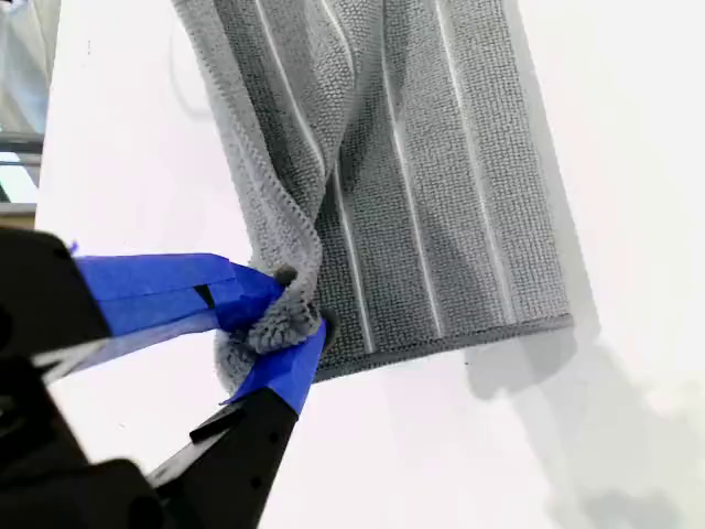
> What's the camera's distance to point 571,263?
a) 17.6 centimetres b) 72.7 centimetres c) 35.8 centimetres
a
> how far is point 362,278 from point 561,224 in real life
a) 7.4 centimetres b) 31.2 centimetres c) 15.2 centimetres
a
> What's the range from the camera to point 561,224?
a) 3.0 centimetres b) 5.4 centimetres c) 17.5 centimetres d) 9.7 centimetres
c
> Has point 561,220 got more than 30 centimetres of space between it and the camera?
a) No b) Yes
a
